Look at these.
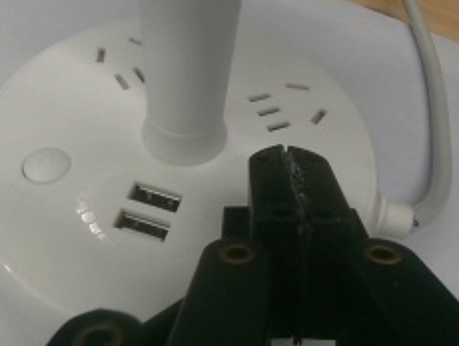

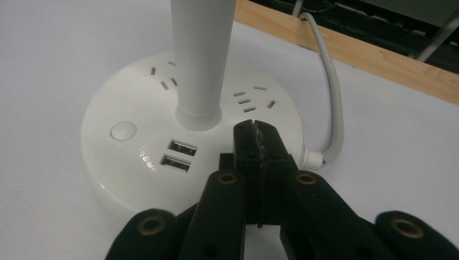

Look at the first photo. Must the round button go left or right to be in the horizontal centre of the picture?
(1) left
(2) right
(2)
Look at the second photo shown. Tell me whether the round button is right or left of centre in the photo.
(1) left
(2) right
(1)
